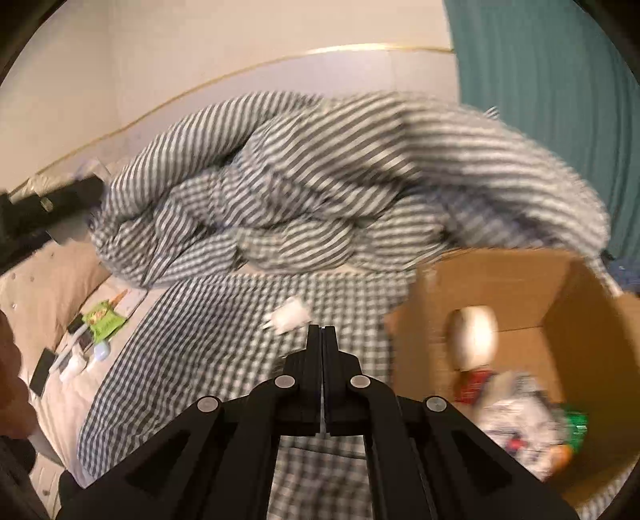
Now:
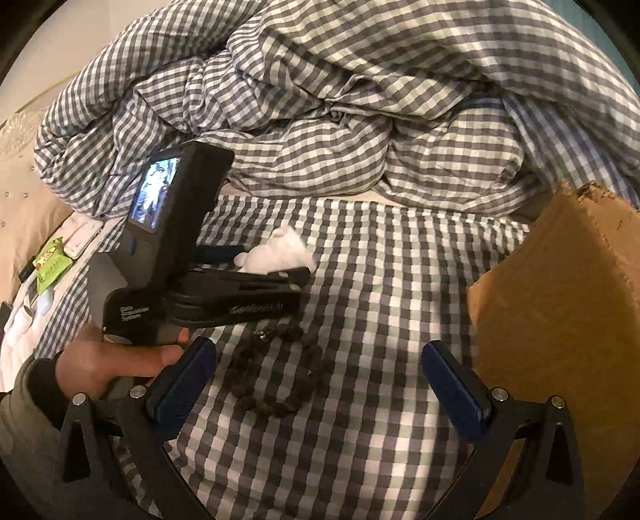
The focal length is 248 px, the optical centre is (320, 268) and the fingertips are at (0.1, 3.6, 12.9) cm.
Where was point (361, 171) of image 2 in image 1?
[336, 253]
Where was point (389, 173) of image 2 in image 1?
[355, 251]
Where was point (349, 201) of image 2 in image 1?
[331, 273]
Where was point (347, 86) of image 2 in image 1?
[320, 201]
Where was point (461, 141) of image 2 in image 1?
[398, 224]
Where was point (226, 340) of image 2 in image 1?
[259, 372]
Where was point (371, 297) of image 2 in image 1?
[346, 331]
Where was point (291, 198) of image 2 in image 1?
[294, 275]
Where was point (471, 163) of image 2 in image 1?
[405, 237]
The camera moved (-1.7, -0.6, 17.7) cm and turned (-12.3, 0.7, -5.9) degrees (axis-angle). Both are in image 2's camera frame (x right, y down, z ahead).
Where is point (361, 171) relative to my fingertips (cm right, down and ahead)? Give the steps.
Match in image 1: (336, 253)
Lens distortion: too large to triangulate
Depth ~ 28.7 cm
Right of the camera ~ 5.2 cm
Down from the camera ~ -12.0 cm
Offset = (right, down, depth) - fingertips = (5.2, -12.0, 28.7) - (0.1, 3.6, 12.9) = (5.1, -15.6, 15.8) cm
Between the fingers? no
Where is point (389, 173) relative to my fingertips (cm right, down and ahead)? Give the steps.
Match in image 1: (355, 251)
Lens distortion: too large to triangulate
Depth ~ 30.3 cm
Right of the camera ~ 9.2 cm
Down from the camera ~ -12.6 cm
Offset = (right, down, depth) - fingertips = (9.2, -12.6, 30.3) - (0.1, 3.6, 12.9) = (9.1, -16.2, 17.4) cm
Between the fingers? no
